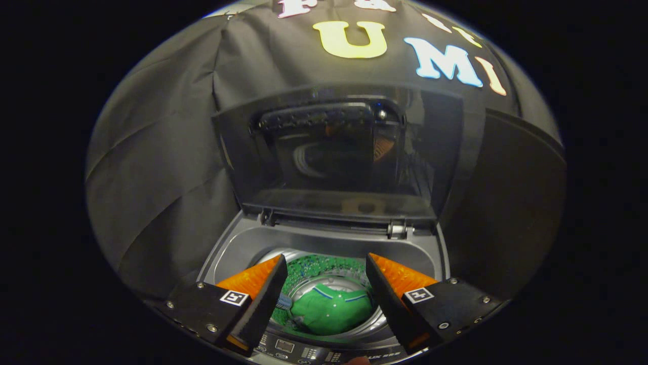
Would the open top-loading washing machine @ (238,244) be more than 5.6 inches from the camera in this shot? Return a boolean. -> True
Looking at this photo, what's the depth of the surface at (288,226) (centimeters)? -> Roughly 29 centimeters.
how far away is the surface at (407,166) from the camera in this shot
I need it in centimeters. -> Roughly 19 centimeters.
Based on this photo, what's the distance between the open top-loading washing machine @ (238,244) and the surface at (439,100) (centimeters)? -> Roughly 41 centimeters.
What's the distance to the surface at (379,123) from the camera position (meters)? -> Roughly 0.17 meters.
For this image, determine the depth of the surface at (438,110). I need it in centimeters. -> Roughly 14 centimeters.
